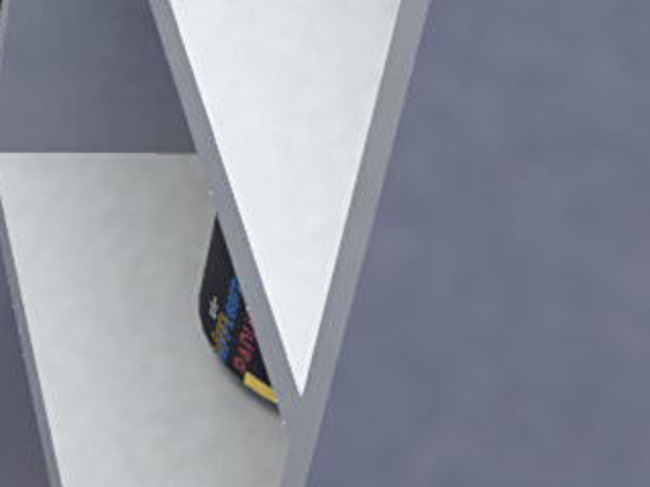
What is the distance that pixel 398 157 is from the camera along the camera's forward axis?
356 mm

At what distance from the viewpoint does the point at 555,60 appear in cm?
35.0

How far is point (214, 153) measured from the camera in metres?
0.46

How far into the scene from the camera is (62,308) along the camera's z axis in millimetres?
651
